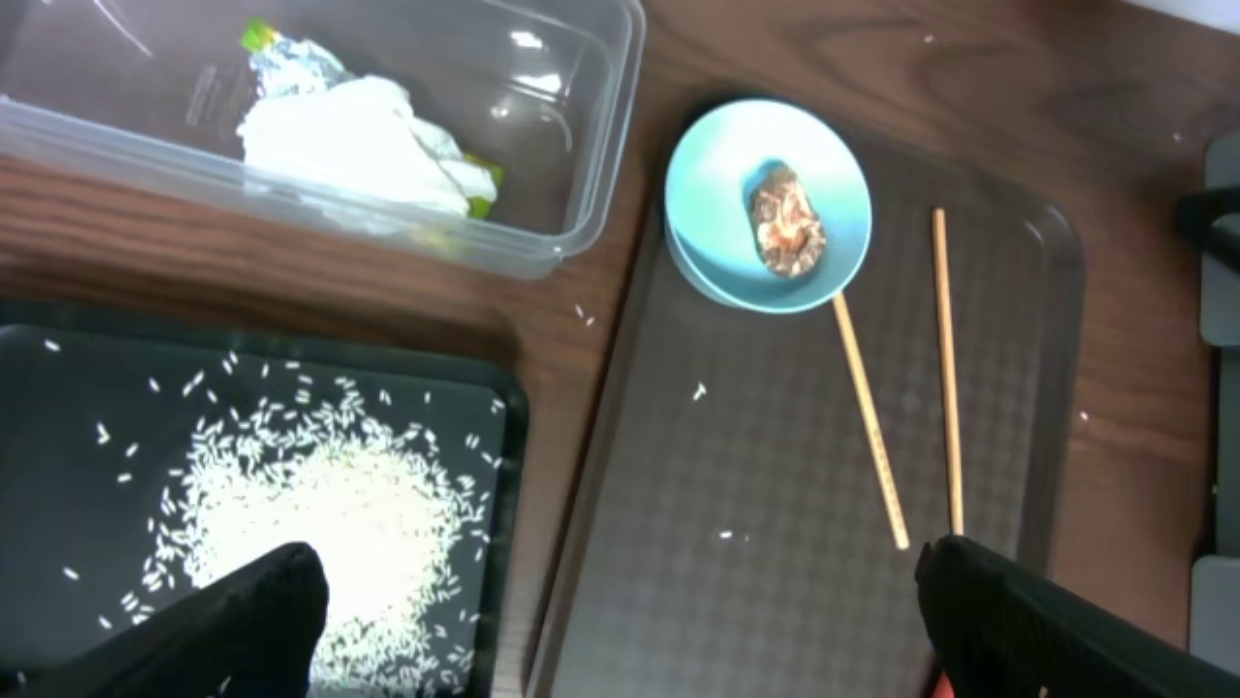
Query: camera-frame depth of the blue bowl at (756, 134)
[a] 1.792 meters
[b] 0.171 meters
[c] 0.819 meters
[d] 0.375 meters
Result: d
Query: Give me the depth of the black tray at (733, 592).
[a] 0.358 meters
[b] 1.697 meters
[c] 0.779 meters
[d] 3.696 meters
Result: a
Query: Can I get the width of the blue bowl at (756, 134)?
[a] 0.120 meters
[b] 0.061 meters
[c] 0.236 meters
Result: a
